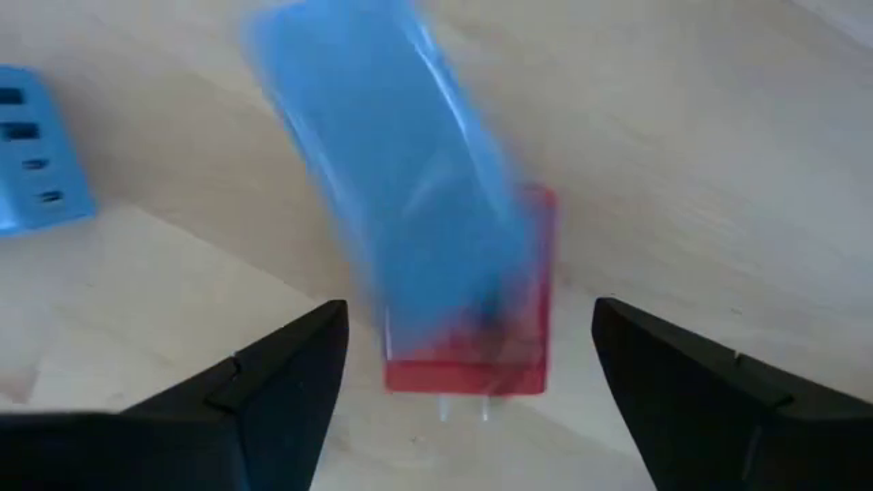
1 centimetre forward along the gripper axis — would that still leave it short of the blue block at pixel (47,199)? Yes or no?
yes
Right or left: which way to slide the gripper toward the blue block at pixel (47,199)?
My answer: left.
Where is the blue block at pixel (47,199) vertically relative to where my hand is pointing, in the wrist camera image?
Estimate: 2.3 centimetres up.
